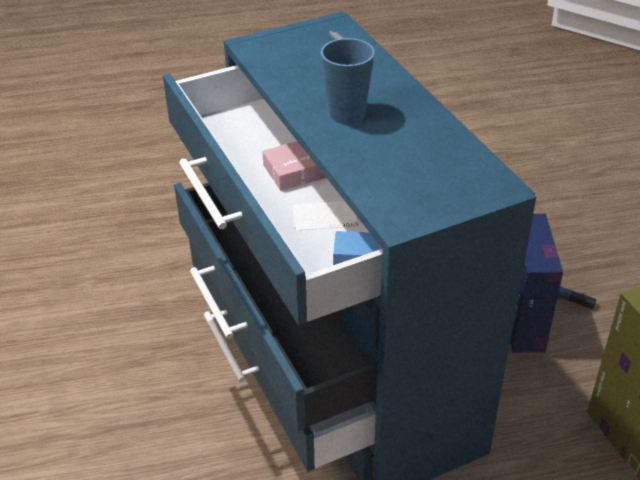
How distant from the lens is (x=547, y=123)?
2188 mm

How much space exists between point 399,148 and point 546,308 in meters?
0.513

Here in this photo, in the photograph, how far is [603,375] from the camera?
1.480 meters

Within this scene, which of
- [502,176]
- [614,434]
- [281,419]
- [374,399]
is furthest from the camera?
[614,434]

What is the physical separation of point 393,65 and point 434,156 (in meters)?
0.229

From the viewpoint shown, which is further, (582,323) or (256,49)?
(582,323)

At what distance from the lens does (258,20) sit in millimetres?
2575

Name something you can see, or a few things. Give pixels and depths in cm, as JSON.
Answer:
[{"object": "battery", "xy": [577, 297], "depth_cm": 173.6}]

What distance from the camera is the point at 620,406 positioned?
1.456m

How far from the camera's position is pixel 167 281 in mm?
1809

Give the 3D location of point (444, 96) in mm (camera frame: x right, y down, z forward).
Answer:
(304, -351, 2279)

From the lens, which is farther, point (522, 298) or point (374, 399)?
point (522, 298)

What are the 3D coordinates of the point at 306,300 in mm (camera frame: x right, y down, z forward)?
(-16, 72, 1110)

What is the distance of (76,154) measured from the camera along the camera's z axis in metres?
2.123

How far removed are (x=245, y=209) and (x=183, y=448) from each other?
514mm

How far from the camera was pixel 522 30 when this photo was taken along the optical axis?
98.96 inches

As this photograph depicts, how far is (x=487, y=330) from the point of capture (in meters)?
1.280

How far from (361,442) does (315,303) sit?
328 millimetres
